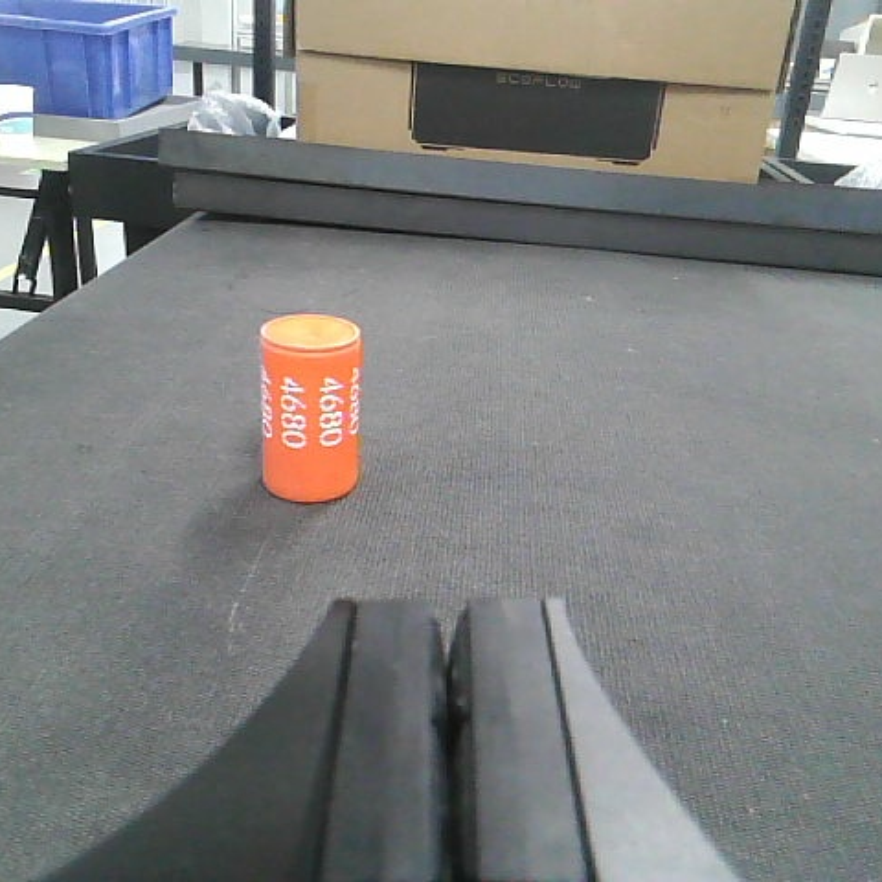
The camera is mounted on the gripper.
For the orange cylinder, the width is 4.4 centimetres.
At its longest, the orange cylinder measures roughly 8.8 centimetres.
